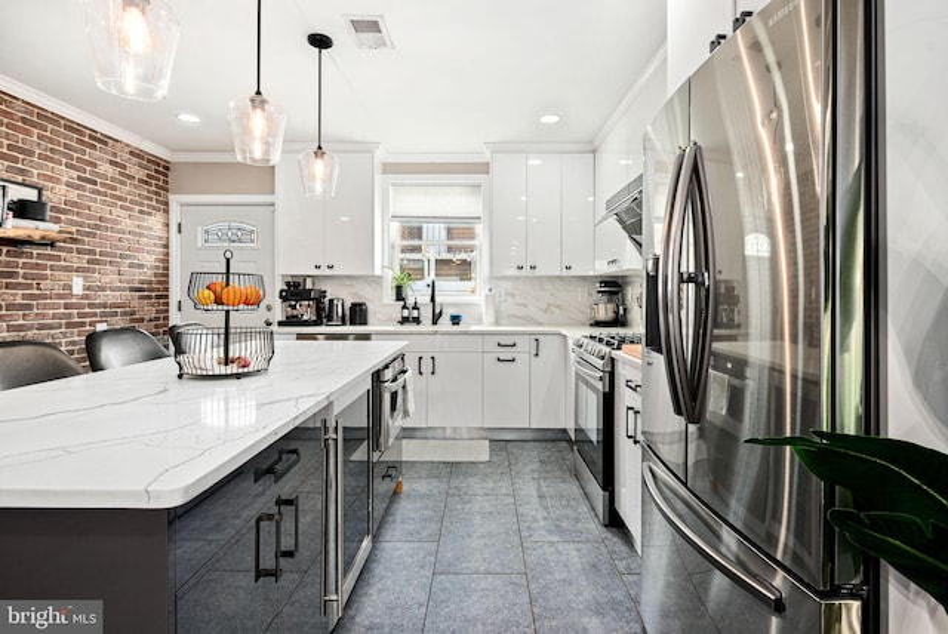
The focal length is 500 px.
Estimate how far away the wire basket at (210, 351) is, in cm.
167.7
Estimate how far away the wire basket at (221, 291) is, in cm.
154.1
